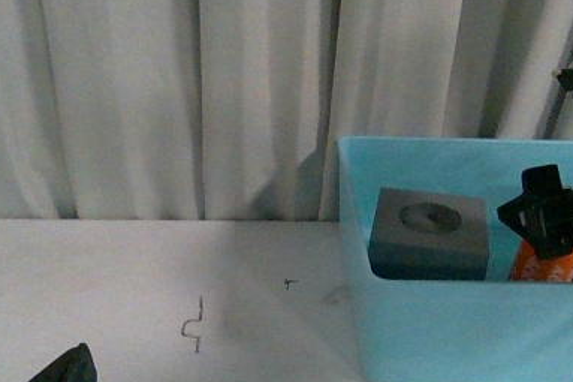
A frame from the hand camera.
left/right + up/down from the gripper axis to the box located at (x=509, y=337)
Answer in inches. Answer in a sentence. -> Go 6.1 inches to the right and 7.8 inches down.
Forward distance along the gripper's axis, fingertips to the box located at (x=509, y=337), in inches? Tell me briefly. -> About 9.3 inches along the axis.
